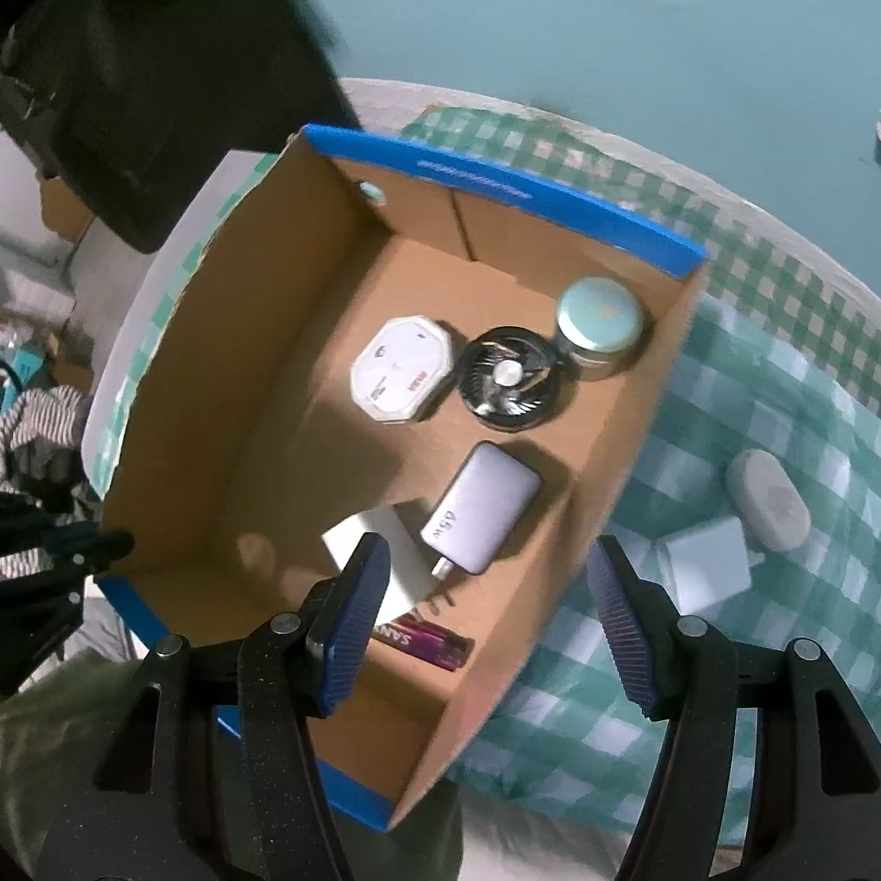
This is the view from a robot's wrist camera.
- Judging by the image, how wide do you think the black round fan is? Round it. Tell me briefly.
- Around 0.06 m, I'd say.
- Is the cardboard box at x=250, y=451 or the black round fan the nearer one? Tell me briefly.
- Should be the black round fan.
